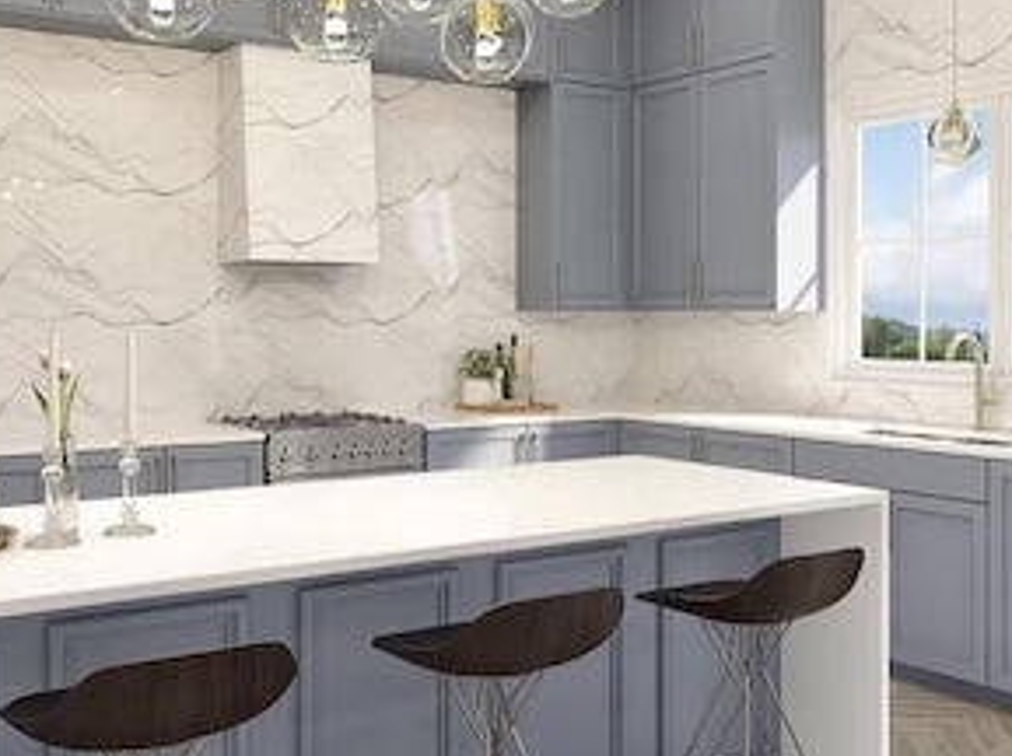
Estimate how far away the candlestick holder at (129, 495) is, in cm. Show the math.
Edge pixels: (125, 442), (143, 536)
Real size ≈ 19.5 cm
Size in the image = sqrt((143 - 125)^2 + (536 - 442)^2) = 96 px
Focal length ≈ 1360 px
Depth = focal length * real size / size in the image = 1360 * 19.5 / 96 = 276.2 cm
